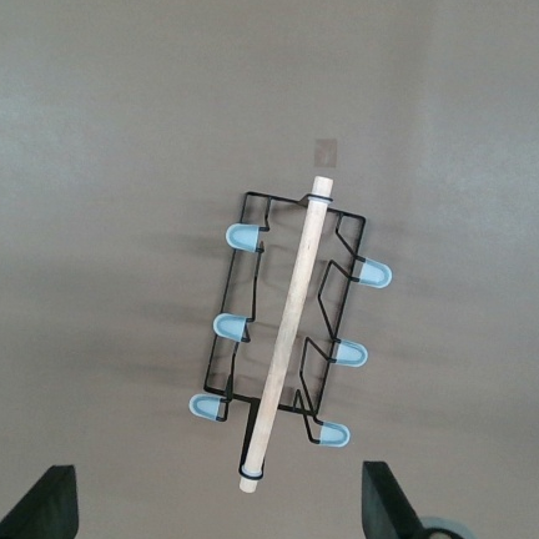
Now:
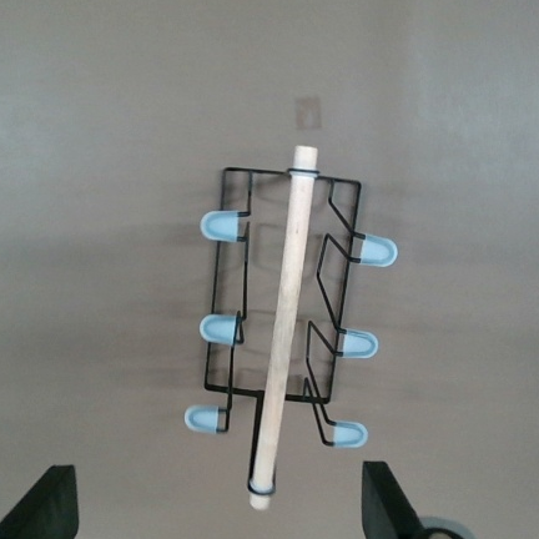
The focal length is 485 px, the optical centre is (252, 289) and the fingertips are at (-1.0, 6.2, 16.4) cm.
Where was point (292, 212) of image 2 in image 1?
[306, 231]
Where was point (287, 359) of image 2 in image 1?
[287, 358]
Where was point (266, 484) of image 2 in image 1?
[256, 469]
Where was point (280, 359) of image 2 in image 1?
[281, 357]
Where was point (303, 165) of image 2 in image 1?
[320, 192]
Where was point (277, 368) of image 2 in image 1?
[278, 364]
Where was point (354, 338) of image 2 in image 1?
[347, 348]
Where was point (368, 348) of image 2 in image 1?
[359, 358]
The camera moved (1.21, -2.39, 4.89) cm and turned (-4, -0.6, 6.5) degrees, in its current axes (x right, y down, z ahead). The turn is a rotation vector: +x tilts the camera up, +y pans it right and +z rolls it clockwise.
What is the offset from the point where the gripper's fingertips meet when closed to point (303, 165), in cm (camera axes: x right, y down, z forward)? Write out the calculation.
In image 1: (320, 192)
Lens distortion: small
Corrected for the turn = (320, 192) rotated by (4, 0.6, -6.5) degrees = (313, 149)
Shift in y = 149 - 165 = -16 px
Pixels from centre = 149 - 289 = -140 px
Depth = (focal length × move down - pixels from centre × move ahead) / shift = (485 × (-2.39) - (-140) × 4.89) / (-16) = (-1159.15 - (-684.6)) / (-16) = -474.55 / (-16) = 29.7 cm
Right of the camera = (x - centre x) × depth / focal length = (303 - 252) × 29.7 / 485 = 3.1 cm
Down from the camera = (y - centre y) × depth / focal length = (165 - 289) × 29.7 / 485 = -7.6 cm
Offset = (right, down, depth) - fingertips = (3.1, -7.6, 29.7) - (-1.0, 6.2, 16.4) = (4.1, -13.8, 13.3) cm
Would the fingertips close on that exact spot? no
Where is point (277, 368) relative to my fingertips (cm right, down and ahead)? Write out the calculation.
In image 1: (278, 364)
Lens distortion: small
Corrected for the turn = (278, 364) rotated by (4, 0.6, -6.5) degrees = (289, 326)
Shift in y = 326 - 368 = -42 px
Pixels from centre = 326 - 289 = 37 px
Depth = (focal length × move down - pixels from centre × move ahead) / shift = (485 × (-2.39) - 37 × 4.89) / (-42) = (-1159.15 - 180.93) / (-42) = -1340.08 / (-42) = 31.9 cm
Right of the camera = (x - centre x) × depth / focal length = (277 - 252) × 31.9 / 485 = 1.6 cm
Down from the camera = (y - centre y) × depth / focal length = (368 - 289) × 31.9 / 485 = 5.2 cm
Offset = (right, down, depth) - fingertips = (1.6, 5.2, 31.9) - (-1.0, 6.2, 16.4) = (2.6, -1.0, 15.5) cm
Would the fingertips close on that exact spot? no
